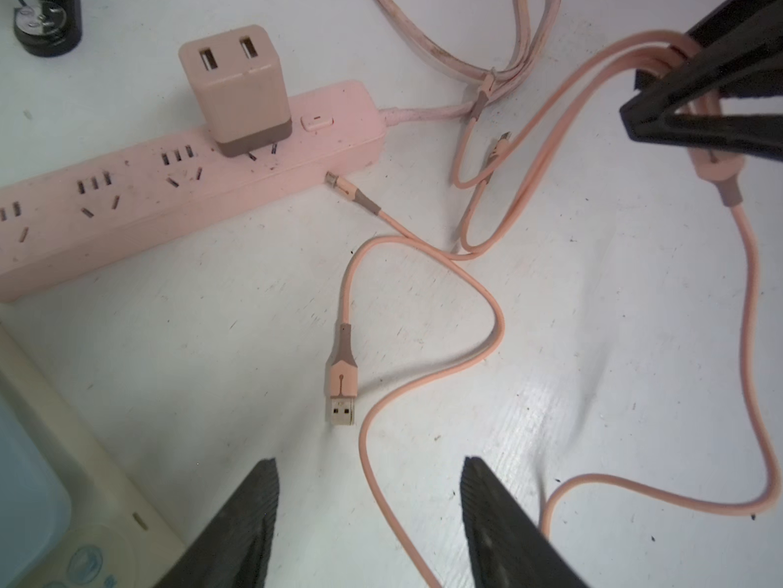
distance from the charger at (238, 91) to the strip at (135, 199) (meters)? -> The distance is about 0.076 meters.
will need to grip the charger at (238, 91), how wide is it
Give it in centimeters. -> Maybe 4.0 centimeters.
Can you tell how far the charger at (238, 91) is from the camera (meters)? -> Looks like 0.152 meters.
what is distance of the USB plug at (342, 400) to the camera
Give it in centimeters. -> About 17.8 centimeters from the camera.
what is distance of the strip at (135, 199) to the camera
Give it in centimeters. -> It's about 17.1 centimeters away.
